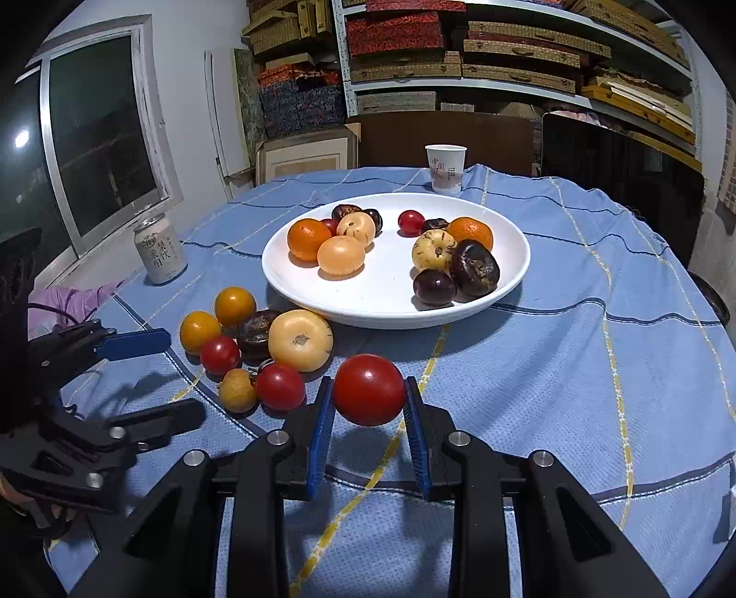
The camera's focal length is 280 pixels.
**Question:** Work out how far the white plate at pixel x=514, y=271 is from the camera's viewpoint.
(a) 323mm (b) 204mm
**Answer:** (b)

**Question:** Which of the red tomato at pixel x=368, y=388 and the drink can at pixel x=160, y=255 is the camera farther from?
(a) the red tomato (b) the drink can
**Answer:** (b)

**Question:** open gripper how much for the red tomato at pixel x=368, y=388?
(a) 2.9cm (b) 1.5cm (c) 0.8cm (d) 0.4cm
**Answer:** (a)

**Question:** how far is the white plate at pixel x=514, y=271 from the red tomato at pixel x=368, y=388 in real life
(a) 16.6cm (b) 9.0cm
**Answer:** (a)

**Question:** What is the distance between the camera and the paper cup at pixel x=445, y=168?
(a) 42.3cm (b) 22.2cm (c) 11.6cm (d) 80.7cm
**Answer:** (a)

